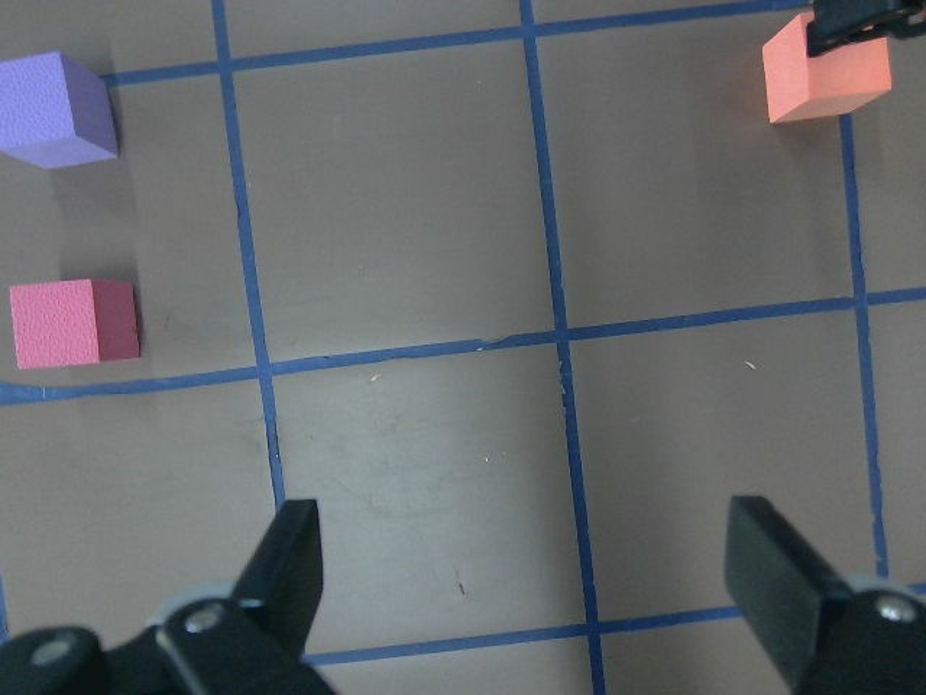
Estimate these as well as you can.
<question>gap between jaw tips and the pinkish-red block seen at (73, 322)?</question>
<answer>44.3 centimetres</answer>
